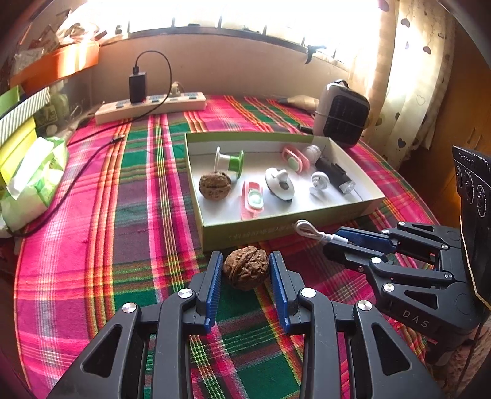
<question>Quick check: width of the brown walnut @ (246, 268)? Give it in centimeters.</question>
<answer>about 2.8 centimeters</answer>
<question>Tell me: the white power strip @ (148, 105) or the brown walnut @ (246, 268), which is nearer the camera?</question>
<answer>the brown walnut</answer>
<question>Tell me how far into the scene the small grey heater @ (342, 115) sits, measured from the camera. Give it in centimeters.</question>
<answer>about 30.7 centimeters</answer>
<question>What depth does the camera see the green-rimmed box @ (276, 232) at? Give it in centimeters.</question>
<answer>about 16.5 centimeters</answer>
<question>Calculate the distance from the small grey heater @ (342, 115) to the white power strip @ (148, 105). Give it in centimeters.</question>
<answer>about 39.2 centimeters</answer>
